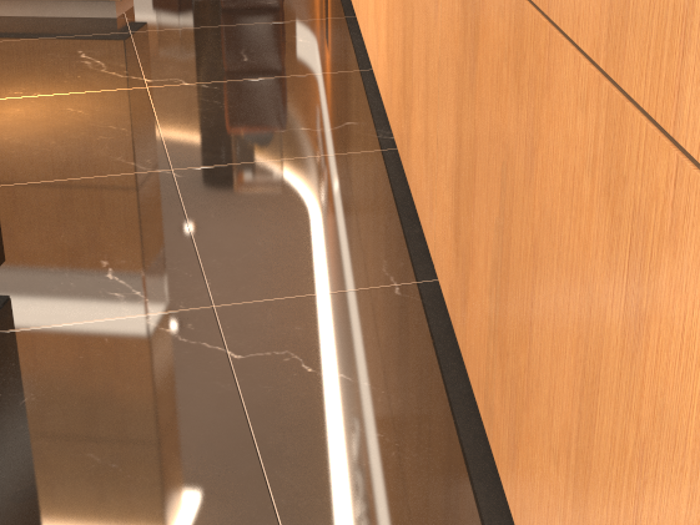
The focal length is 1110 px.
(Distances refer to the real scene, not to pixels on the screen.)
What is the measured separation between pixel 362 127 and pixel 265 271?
1.22m

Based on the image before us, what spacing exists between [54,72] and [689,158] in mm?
4101

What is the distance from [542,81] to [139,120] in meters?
2.80

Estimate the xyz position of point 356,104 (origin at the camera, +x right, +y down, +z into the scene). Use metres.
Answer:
(0.02, -0.61, 4.26)

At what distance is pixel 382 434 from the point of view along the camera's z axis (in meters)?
2.24

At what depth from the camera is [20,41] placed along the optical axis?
17.1 ft

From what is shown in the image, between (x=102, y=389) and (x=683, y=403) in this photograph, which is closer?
(x=683, y=403)

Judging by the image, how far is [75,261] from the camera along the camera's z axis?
2.98m

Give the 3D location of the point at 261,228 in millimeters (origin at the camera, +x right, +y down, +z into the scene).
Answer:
(-255, -97, 3174)

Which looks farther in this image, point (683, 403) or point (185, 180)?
point (185, 180)

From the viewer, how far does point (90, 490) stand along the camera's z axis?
81.6 inches

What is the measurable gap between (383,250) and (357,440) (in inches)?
35.8

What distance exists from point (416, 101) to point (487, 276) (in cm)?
106

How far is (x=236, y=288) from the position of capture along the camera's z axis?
283 centimetres

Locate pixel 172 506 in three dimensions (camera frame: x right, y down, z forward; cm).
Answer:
(-32, 45, 203)

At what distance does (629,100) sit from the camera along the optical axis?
3.79 ft

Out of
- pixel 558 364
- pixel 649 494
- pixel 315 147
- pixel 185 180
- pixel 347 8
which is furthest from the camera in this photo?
pixel 347 8

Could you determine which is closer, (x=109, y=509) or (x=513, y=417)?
(x=513, y=417)

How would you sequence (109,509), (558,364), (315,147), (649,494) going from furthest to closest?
(315,147)
(109,509)
(558,364)
(649,494)

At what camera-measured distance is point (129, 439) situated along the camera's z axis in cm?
222

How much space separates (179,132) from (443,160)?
1.71 m

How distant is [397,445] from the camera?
220cm

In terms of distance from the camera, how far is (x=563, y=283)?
1.44 meters
